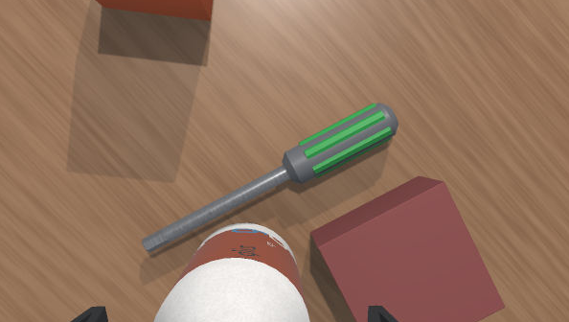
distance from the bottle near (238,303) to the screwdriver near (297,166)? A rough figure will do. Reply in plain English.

Around 9 centimetres.

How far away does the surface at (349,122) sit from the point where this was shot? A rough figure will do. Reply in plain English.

22 centimetres or so.

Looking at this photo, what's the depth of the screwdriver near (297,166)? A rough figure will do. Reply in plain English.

Depth: 22 centimetres.

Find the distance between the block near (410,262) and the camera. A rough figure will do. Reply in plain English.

Close to 20 centimetres.

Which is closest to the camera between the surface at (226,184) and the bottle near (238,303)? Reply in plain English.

It looks like the bottle near (238,303) is nearer.

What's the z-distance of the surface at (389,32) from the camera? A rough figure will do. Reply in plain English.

Its depth is about 23 centimetres.

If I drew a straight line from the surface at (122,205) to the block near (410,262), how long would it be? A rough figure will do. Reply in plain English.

Best guess: 12 centimetres.

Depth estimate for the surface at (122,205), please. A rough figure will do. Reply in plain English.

It's roughly 23 centimetres from the lens.

